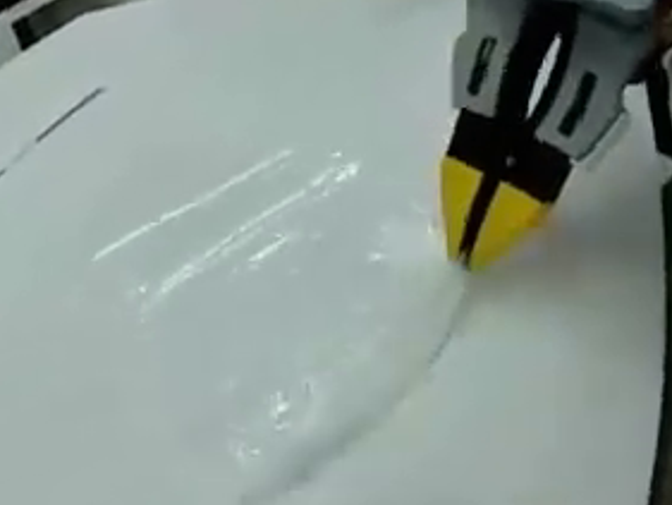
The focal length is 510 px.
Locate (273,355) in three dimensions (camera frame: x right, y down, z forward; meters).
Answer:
(-0.028, 0.047, 0.225)

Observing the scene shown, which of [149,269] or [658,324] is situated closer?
[658,324]

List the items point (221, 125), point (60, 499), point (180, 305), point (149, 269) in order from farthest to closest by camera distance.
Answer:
point (221, 125) → point (149, 269) → point (180, 305) → point (60, 499)

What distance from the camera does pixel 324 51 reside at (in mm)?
495

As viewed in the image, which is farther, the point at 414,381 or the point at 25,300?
the point at 25,300

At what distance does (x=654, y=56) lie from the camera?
16.1cm

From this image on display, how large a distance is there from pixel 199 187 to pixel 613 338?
272 millimetres

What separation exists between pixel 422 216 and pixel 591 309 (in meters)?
0.107

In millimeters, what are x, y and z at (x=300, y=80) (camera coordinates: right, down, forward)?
(-32, -159, 446)

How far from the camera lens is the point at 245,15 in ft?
2.195

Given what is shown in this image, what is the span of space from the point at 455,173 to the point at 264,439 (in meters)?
0.140

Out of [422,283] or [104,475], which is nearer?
[104,475]

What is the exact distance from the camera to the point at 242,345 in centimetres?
23.2

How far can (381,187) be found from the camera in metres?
0.304

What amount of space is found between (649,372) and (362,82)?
0.328 metres

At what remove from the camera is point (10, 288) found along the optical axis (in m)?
0.302

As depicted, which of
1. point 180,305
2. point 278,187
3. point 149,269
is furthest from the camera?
point 278,187

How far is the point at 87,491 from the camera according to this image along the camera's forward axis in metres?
0.184

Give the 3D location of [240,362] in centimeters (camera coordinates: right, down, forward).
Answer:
(-4.4, 5.0, 22.5)

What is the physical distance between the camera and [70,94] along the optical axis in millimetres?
584

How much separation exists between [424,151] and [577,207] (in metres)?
0.107

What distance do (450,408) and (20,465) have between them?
0.678 feet

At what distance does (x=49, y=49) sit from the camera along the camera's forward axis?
2.975 feet
